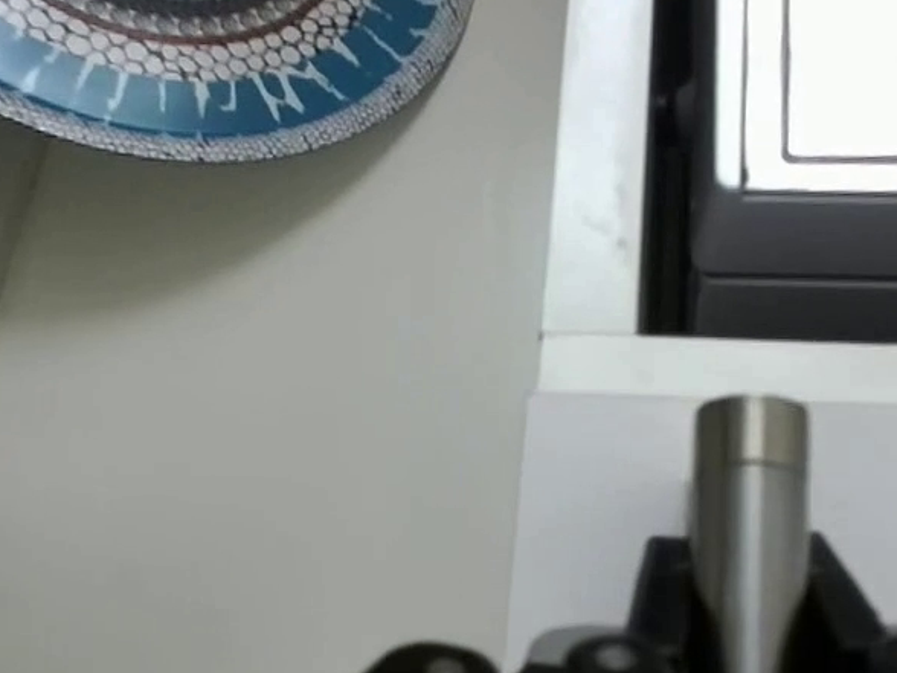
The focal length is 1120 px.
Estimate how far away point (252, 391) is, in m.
0.639
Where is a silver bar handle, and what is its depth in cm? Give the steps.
Position in the image: (751, 496)
Opposite edges: (702, 594), (801, 594)
Apparent span = 801 - 702 = 99 px
Physical span ≈ 1.3 cm
Distance = focal length * physical span / apparent span = 1120 * 1.3 / 99 = 14.7 cm
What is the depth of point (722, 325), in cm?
28.3
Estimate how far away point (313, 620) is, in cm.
58.7
